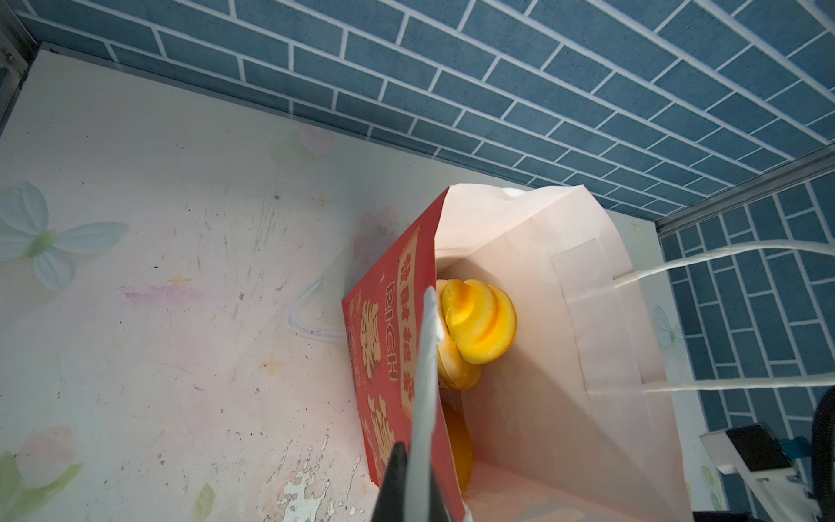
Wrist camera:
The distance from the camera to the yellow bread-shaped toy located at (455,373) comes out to 10 inches.
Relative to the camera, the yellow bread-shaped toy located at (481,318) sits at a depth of 10 inches.
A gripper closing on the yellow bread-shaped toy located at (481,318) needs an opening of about 2 inches.
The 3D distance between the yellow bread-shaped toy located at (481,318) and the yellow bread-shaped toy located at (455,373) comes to 2 inches.
